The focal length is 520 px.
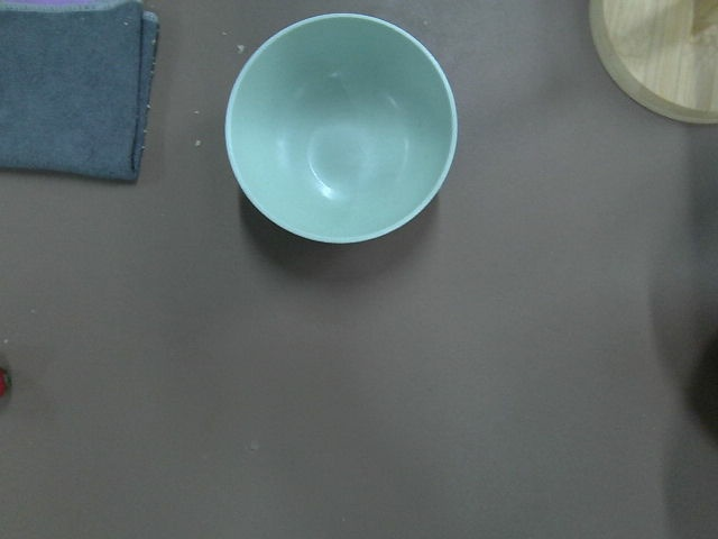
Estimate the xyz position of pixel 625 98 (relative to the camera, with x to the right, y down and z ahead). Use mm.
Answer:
(178, -114, 348)

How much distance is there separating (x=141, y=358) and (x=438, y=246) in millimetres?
218

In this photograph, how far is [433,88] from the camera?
30.7cm

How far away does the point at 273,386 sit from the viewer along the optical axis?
35.2 centimetres

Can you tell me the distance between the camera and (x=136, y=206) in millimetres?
362

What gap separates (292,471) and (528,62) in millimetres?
320

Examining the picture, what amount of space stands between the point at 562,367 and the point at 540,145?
0.149 m

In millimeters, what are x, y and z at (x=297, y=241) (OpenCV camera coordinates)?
(-43, -18, 356)

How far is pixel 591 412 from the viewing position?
34.2 centimetres

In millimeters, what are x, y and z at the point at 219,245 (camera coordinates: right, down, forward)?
(-97, -16, 358)

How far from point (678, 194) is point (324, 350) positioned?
0.258 meters

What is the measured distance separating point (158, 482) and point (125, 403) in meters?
0.058

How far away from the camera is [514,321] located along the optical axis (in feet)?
1.137

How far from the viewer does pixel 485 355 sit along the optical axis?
1.137ft

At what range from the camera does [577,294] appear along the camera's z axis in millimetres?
345

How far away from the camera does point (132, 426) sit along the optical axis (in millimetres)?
356

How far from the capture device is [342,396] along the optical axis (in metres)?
0.350

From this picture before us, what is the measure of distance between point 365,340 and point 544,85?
21.1cm
